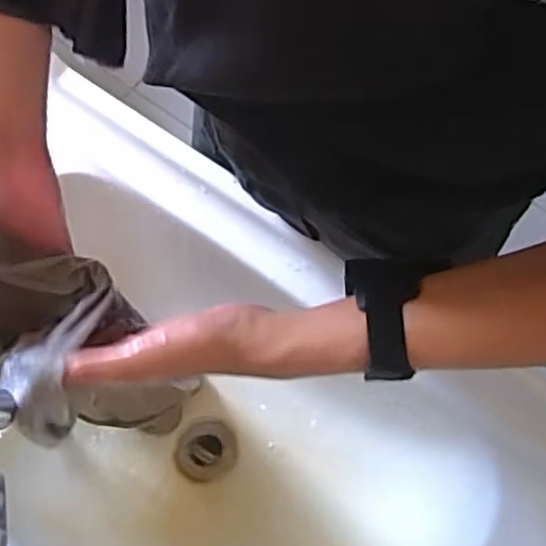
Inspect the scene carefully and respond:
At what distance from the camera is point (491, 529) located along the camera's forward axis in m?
0.54

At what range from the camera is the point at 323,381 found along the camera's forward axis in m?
0.67

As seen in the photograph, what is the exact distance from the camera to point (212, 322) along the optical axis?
1.275 feet

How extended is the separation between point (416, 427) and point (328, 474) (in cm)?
10.8

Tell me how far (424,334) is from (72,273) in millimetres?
249

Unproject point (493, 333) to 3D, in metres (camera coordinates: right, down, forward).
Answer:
(0.114, 0.031, 0.334)

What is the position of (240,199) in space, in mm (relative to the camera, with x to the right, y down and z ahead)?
(-27, -67, 641)

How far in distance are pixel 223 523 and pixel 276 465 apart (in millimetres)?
75

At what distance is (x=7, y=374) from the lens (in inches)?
17.52

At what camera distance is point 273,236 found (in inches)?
24.67

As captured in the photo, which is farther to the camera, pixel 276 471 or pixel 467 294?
pixel 276 471

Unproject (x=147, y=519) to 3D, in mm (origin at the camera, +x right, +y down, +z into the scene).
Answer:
(-119, 239, 659)

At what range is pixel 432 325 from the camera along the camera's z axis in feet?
1.16

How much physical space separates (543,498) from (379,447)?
15.4 centimetres

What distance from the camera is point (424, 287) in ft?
1.19

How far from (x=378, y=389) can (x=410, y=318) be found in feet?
0.94

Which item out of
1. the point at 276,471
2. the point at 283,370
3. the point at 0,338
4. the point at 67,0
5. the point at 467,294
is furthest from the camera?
the point at 276,471

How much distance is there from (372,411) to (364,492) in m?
0.07

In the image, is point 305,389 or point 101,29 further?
point 305,389

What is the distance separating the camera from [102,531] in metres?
0.64

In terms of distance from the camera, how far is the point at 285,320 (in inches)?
15.39

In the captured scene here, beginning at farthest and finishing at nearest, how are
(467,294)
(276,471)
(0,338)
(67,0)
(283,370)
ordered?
(276,471)
(0,338)
(67,0)
(283,370)
(467,294)

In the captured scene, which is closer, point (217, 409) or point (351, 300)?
point (351, 300)
